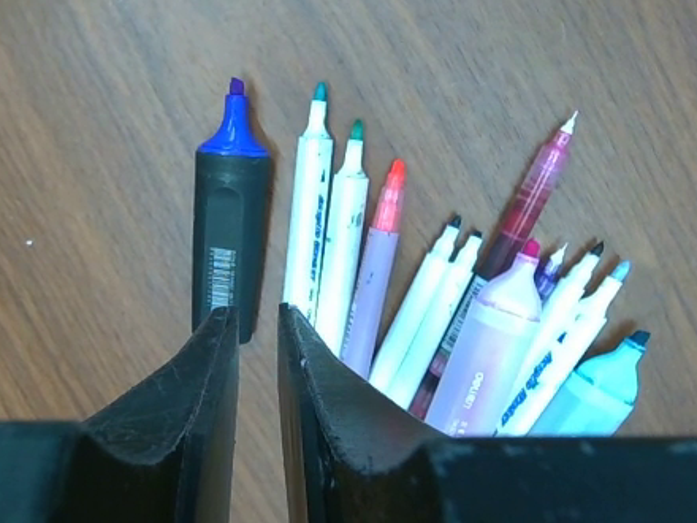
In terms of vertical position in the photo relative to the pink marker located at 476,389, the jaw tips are further up.
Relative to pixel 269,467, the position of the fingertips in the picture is higher.
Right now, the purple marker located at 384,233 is 0.09 meters from the gripper tips.
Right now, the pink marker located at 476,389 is 0.10 meters from the gripper tips.
